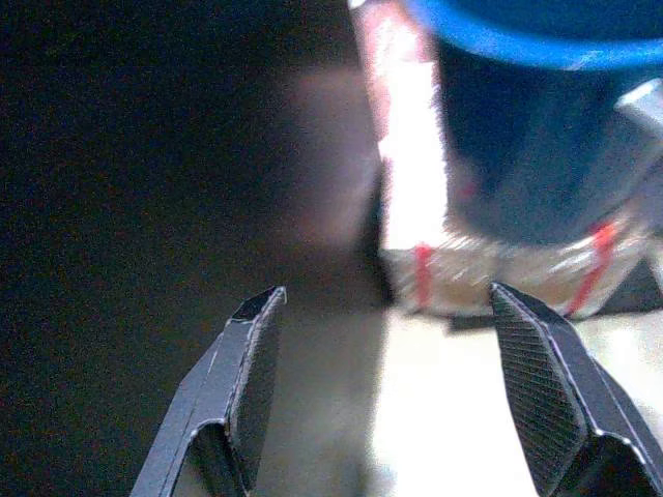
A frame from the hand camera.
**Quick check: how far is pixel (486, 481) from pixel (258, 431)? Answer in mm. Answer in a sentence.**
The 3D distance between pixel (486, 481) and pixel (258, 431) comes to 679 mm.

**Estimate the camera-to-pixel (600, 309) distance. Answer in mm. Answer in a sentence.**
Looking through the camera, pixel (600, 309) is about 693 mm away.

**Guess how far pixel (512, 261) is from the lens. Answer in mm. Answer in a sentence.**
From where the picture was taken, pixel (512, 261) is about 573 mm away.

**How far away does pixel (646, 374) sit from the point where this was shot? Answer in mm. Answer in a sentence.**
Pixel (646, 374) lies at roughly 649 mm from the camera.

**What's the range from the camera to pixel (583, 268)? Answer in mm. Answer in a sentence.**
From the viewpoint of this photo, pixel (583, 268) is 550 mm away.

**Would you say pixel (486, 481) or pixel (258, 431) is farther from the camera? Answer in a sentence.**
Between pixel (486, 481) and pixel (258, 431), the greater distance from the camera belongs to pixel (486, 481).

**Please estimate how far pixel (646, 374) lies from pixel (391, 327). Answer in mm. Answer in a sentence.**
Pixel (646, 374) and pixel (391, 327) sit about 409 mm from each other.

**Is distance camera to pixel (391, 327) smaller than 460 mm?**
No.

